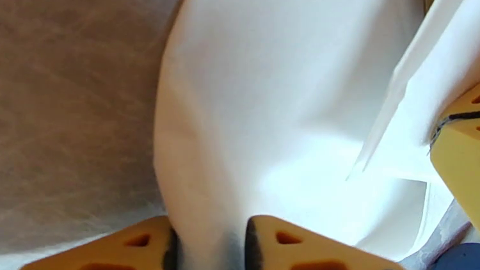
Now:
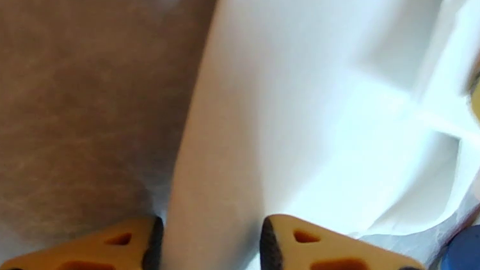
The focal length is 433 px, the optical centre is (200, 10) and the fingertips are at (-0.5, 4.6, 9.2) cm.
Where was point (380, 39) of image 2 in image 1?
[332, 99]
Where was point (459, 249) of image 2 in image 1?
[445, 267]
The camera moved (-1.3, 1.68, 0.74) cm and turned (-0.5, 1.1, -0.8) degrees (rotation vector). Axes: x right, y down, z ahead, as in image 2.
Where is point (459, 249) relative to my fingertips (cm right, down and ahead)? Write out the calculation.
In image 1: (445, 267)
Lens distortion: too large to triangulate
Estimated depth ≈ 21.9 cm
Right of the camera ≈ 18.0 cm
Down from the camera ≈ 16.6 cm
Offset = (right, down, depth) - fingertips = (18.0, 16.6, 21.9) - (-0.5, 4.6, 9.2) = (18.5, 12.0, 12.7) cm
Between the fingers? no
